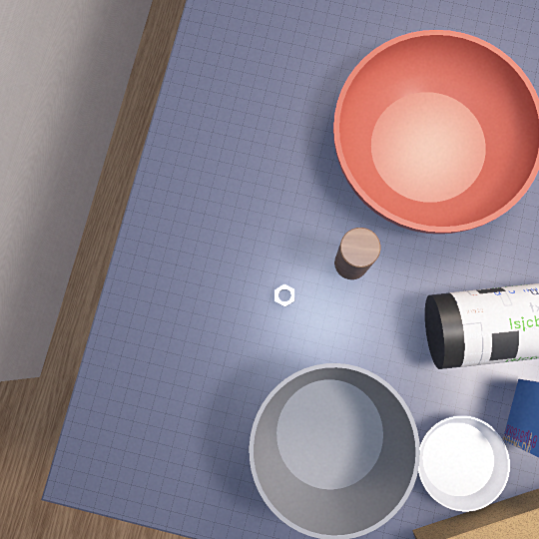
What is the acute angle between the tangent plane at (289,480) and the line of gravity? about 12°
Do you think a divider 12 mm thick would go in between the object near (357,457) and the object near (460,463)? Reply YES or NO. YES
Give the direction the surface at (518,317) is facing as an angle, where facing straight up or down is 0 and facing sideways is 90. about 7°
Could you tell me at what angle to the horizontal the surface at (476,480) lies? about 0°
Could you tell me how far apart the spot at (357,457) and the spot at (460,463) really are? about 82 mm
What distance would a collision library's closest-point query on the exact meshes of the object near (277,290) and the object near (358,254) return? about 39 mm
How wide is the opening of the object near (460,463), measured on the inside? about 69 mm
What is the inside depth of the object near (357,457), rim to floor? about 70 mm
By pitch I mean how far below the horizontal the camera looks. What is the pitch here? about 81°
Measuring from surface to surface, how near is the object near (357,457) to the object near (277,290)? about 60 mm
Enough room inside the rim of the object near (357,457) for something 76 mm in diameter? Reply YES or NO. YES
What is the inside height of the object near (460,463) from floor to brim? about 15 mm
